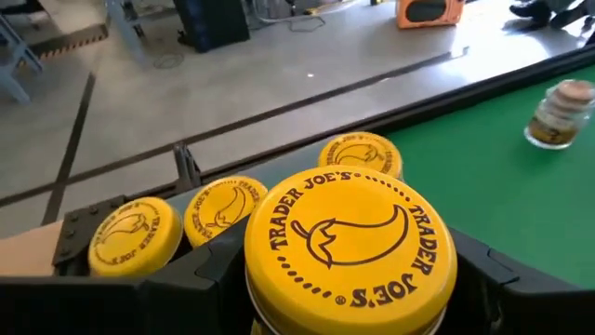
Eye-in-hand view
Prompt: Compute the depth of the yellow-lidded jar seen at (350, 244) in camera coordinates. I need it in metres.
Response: 0.068 m

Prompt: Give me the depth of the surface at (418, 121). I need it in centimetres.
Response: 35.1 cm

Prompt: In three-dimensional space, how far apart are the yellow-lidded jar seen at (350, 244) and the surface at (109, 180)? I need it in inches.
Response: 70.4 in

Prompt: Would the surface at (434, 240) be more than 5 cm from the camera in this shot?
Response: Yes

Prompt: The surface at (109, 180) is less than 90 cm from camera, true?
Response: No

